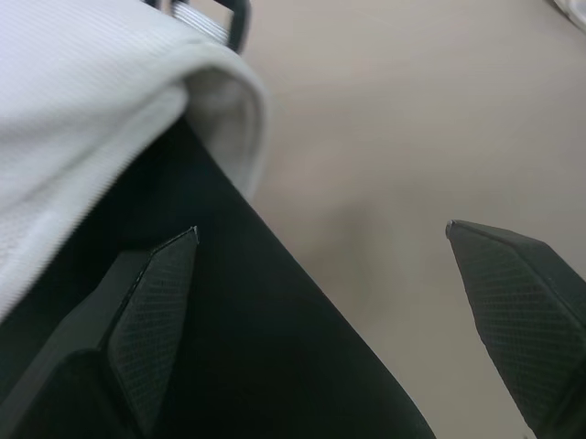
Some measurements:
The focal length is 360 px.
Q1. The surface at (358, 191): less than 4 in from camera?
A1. No

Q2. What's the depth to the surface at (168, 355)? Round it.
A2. 3 in

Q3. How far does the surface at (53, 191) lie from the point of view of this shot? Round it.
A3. 3 in

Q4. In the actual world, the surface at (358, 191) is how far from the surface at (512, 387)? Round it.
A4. 4 in

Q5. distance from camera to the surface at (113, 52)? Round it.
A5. 3 in

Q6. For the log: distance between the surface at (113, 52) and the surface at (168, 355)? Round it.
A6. 3 in

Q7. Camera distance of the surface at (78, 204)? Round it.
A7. 3 in

